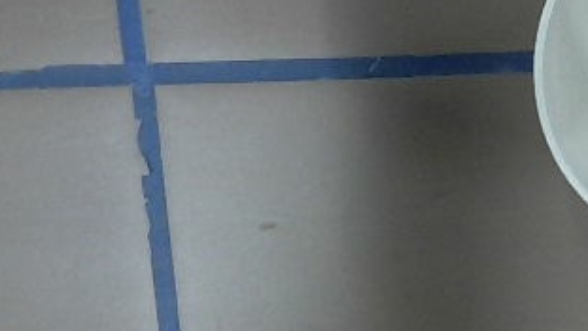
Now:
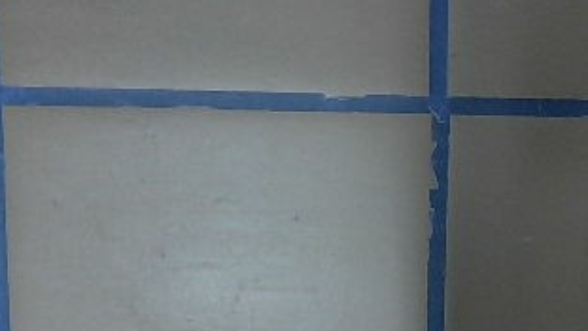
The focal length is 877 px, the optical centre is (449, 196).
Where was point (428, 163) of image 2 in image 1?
[134, 144]
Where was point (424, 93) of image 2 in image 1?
[118, 61]
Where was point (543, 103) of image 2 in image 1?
[269, 64]
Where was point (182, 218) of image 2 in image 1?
out of view
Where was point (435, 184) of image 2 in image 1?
[147, 169]
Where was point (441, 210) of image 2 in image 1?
[158, 200]
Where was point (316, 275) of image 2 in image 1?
[17, 283]
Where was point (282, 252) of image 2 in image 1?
out of view
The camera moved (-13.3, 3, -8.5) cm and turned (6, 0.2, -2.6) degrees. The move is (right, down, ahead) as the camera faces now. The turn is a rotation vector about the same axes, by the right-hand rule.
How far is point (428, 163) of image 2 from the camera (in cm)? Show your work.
Match in image 1: (134, 144)
Lens distortion: small
With the camera's turn undone = (134, 144) rotated by (-6, -0.2, 2.6) degrees = (132, 222)
Disparity in x = 132 − 428 = -296 px
Pixels from centre = 132 − 449 = -317 px
Depth = (focal length × move right − pixels from centre × move ahead) / disparity = (877 × (-13.3) − (-317) × (-8.5)) / (-296) = (-11664.1 − 2694.5) / (-296) = -14358.6 / (-296) = 48.5 cm
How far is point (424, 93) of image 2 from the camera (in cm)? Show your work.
Match in image 1: (118, 61)
Lens distortion: small
With the camera's turn undone = (118, 61) rotated by (-6, -0.2, 2.6) degrees = (123, 139)
Disparity in x = 123 − 424 = -301 px
Pixels from centre = 123 − 449 = -326 px
Depth = (focal length × move right − pixels from centre × move ahead) / disparity = (877 × (-13.3) − (-326) × (-8.5)) / (-301) = (-11664.1 − 2771) / (-301) = -14435.1 / (-301) = 48.0 cm
